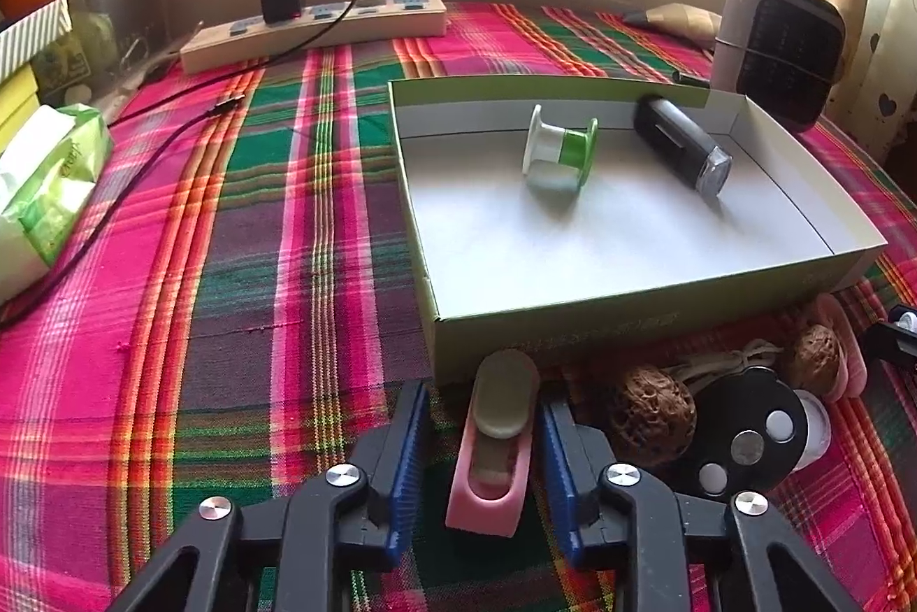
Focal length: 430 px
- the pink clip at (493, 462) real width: 1.7 cm.
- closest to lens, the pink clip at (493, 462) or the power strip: The pink clip.
